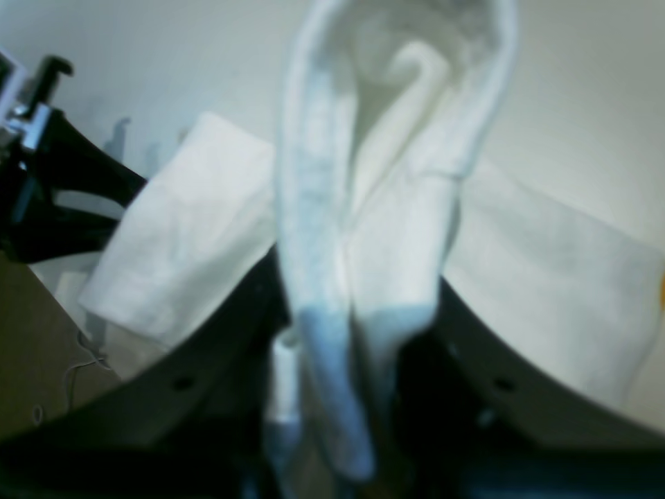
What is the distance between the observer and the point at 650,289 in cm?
14.2

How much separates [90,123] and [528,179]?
0.30m

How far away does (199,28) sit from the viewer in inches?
10.31

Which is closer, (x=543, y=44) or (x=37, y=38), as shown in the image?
(x=543, y=44)

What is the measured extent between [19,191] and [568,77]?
26.6cm

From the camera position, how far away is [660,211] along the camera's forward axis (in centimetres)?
14.5

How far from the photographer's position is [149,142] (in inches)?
10.59

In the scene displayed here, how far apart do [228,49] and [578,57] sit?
0.666ft

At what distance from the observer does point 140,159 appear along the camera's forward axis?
27.0 cm

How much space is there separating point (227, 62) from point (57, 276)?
0.19 metres

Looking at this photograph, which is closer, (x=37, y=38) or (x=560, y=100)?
(x=560, y=100)

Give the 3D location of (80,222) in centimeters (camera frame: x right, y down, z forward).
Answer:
(-13.2, -1.4, 21.3)

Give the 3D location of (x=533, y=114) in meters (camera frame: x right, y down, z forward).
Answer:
(0.094, -0.063, 0.170)

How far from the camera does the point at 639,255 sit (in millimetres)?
145

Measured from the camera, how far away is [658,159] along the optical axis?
0.15 metres

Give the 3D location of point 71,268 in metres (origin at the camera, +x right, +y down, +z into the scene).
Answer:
(-0.177, 0.013, 0.274)

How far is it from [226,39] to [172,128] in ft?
0.22

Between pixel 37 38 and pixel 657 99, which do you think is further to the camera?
pixel 37 38

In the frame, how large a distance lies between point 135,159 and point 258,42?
0.12m

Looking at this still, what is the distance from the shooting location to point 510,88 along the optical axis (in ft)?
0.58

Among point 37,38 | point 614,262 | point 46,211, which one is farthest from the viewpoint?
point 37,38

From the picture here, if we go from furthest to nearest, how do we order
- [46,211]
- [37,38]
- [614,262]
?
1. [37,38]
2. [46,211]
3. [614,262]

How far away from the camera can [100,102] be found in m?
0.29
